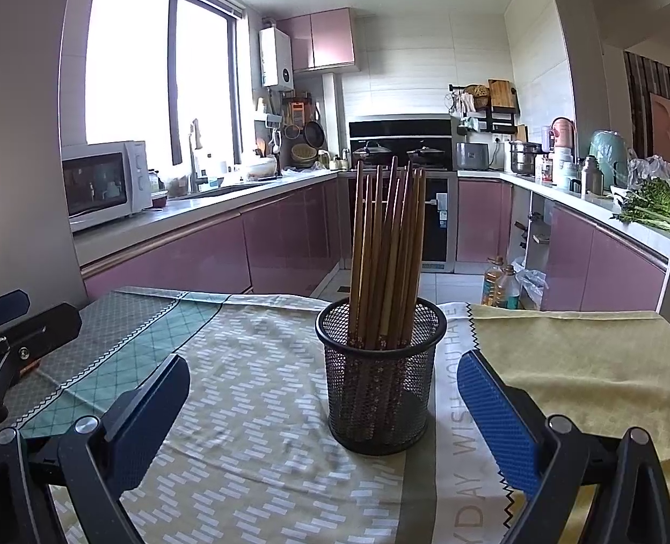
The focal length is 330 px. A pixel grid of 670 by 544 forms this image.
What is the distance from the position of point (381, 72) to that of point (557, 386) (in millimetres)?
3007

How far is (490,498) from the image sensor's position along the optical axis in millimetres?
159

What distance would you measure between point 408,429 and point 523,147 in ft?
7.09

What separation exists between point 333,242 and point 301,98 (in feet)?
4.64

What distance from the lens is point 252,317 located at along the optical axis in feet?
1.39

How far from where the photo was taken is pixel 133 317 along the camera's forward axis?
16.96 inches

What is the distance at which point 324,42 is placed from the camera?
2337 mm

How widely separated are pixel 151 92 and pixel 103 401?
178.9 centimetres

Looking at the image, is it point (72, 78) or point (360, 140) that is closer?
point (72, 78)

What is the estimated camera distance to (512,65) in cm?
218.9

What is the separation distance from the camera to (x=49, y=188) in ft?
1.31

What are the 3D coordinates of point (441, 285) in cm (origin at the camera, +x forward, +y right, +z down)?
(229.6, 77.0, 9.7)

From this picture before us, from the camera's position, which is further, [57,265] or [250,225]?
[250,225]

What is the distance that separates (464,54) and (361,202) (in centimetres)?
298.7

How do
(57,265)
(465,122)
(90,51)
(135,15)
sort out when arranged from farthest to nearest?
1. (465,122)
2. (135,15)
3. (90,51)
4. (57,265)

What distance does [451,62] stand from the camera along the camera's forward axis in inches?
93.01

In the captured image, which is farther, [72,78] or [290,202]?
[290,202]

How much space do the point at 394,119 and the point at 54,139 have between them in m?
2.63

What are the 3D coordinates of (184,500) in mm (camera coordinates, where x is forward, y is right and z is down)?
(171, -102, 160)

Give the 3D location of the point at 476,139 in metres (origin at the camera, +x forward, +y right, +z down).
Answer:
(2.516, 1.247, -1.140)

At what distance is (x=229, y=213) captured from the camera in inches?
45.35

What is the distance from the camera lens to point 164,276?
82.8 cm

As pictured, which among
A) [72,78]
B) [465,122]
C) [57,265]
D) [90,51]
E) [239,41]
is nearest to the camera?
[57,265]
